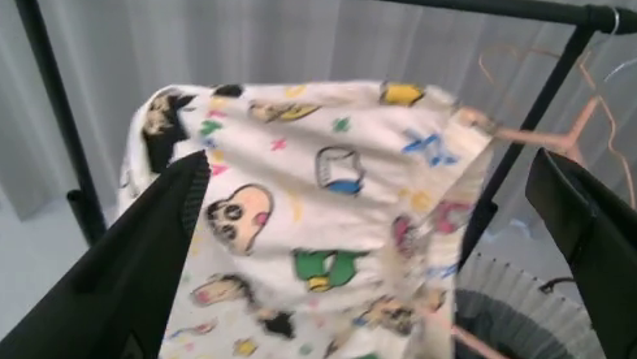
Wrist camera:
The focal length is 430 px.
(1) Not the pixel distance, the real one: how far is the surface at (174, 44) from the surface at (476, 22)? Measure in millimetres.
Solution: 816 mm.
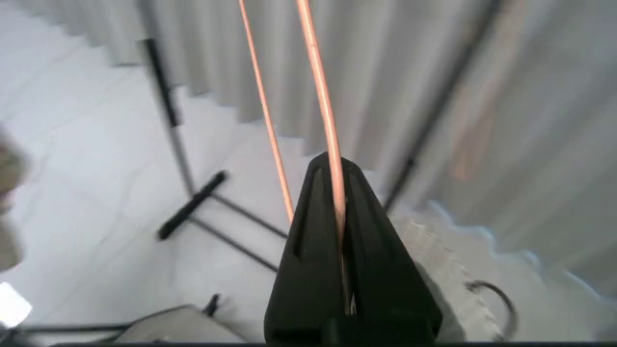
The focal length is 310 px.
(2) Not the pixel distance, the real one: how far is the surface at (564, 311) from the surface at (591, 93)? Measure in millimetres.
Solution: 904 mm.
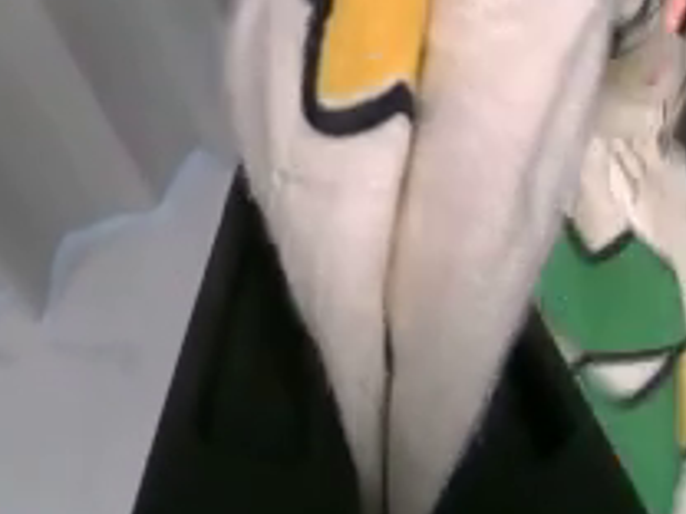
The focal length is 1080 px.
(3) Not the pixel distance, the real one: how far is the surface at (189, 64) from the surface at (209, 133)? Measure in millimetres.
Solution: 147 mm.
